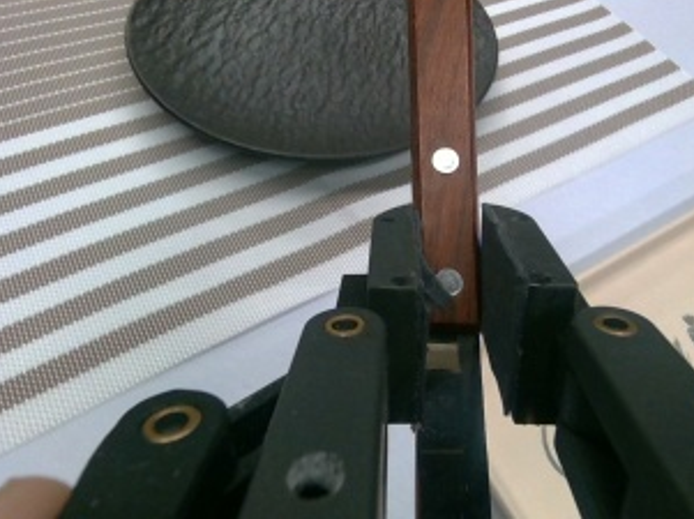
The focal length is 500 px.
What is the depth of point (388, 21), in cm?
31.4
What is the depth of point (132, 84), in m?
0.277
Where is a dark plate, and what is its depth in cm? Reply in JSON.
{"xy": [268, 51], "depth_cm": 29.1}
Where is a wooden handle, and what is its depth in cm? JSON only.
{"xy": [441, 1], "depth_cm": 11.1}
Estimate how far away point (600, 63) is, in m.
0.337
